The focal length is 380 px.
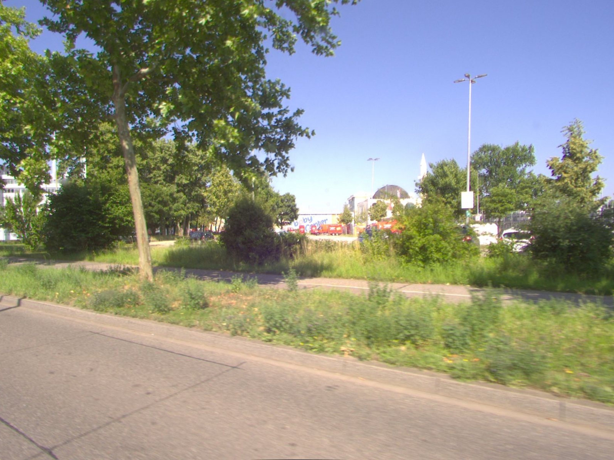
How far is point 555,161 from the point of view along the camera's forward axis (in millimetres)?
17812

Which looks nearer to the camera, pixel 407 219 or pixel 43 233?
pixel 407 219

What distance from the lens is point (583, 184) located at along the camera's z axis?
17103 millimetres

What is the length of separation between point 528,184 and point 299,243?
4381cm

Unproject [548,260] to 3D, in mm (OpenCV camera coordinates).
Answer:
(7179, 878, 11423)

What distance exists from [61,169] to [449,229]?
7029 cm

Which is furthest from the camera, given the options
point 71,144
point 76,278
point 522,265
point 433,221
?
point 433,221

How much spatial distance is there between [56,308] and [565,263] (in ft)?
43.1

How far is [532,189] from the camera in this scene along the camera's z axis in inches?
1887

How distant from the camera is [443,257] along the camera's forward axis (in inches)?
499

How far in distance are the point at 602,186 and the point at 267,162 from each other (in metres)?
15.4

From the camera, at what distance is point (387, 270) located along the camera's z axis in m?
12.4

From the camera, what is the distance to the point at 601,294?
9.31 metres

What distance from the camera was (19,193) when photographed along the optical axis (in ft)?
93.7

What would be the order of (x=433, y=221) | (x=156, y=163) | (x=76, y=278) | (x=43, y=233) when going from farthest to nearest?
(x=156, y=163) → (x=43, y=233) → (x=433, y=221) → (x=76, y=278)

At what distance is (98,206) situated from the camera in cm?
2394

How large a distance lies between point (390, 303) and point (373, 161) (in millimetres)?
57246

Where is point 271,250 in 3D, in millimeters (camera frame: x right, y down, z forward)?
(-1569, 856, 16401)

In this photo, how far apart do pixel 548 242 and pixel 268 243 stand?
33.3 ft

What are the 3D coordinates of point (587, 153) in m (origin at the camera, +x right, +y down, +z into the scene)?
(12.23, -3.20, 16.87)

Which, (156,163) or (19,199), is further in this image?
(156,163)

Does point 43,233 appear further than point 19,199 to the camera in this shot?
No

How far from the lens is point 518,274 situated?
10930 millimetres
